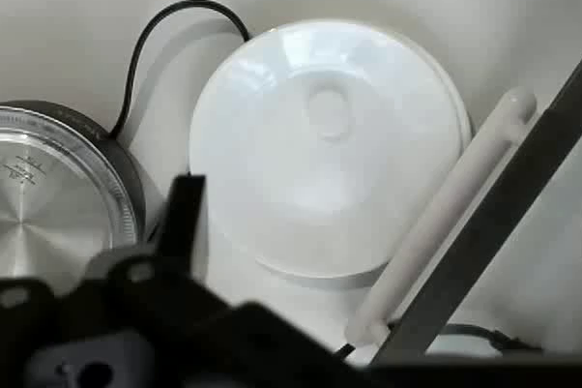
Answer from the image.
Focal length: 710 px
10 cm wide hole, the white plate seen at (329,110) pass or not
no
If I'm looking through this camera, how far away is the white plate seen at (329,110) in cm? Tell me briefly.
In this image, the depth of the white plate seen at (329,110) is roughly 45.2 cm.
